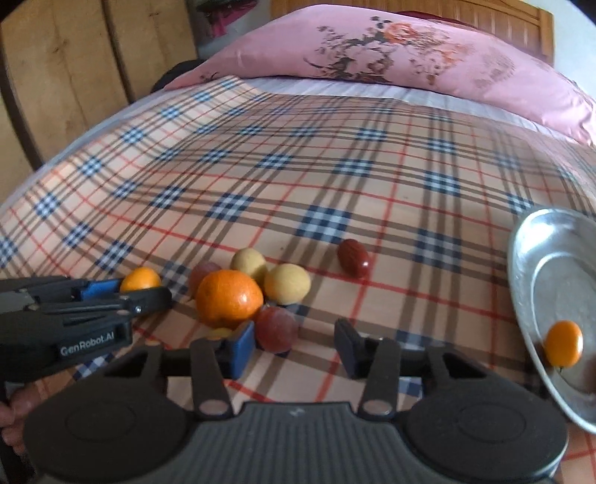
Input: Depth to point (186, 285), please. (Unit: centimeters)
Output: 21
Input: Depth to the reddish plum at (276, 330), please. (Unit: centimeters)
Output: 15
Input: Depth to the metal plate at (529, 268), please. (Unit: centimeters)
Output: 17
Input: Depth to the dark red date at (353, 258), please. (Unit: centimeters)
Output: 19
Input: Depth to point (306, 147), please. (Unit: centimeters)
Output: 35
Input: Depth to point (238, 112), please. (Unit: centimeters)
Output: 51
